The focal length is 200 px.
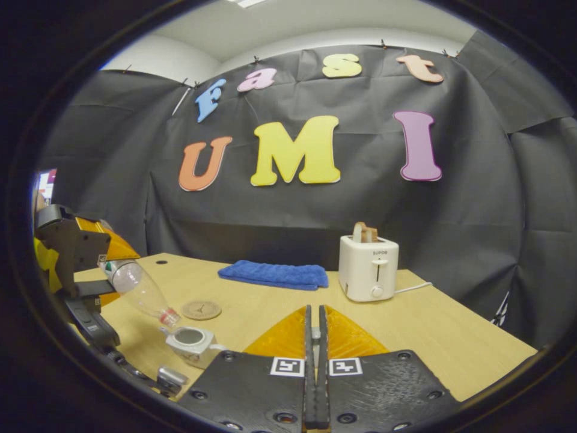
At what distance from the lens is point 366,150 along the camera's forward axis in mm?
614

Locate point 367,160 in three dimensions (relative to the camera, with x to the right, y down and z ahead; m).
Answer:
(0.272, -0.229, 0.612)

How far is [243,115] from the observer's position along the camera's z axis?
2.841ft

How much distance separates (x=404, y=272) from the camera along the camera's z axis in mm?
582

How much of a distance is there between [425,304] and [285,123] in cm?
89.3

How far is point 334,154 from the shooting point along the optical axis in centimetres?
66.6

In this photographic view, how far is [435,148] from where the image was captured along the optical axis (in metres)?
0.48

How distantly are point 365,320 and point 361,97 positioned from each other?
90.5 centimetres

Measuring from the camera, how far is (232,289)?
0.53 m

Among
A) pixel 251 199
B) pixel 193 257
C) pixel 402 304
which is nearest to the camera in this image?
pixel 402 304

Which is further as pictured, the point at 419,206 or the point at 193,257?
the point at 193,257

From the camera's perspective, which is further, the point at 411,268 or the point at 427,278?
the point at 411,268

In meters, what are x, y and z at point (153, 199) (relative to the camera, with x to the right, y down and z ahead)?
(-0.864, -0.122, 0.998)

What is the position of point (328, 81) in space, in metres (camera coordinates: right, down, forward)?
(0.158, -0.748, 0.705)

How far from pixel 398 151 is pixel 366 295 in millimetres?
532

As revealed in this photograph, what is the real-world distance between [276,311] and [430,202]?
0.60 meters

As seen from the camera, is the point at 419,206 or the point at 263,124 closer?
the point at 419,206

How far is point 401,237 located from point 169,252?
3.873 ft

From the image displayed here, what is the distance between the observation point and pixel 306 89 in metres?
0.74

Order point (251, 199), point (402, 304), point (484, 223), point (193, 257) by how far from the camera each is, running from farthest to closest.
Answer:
point (193, 257), point (251, 199), point (484, 223), point (402, 304)

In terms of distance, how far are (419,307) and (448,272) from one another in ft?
0.97

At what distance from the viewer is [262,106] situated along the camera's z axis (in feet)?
2.69

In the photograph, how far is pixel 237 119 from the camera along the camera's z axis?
880 millimetres
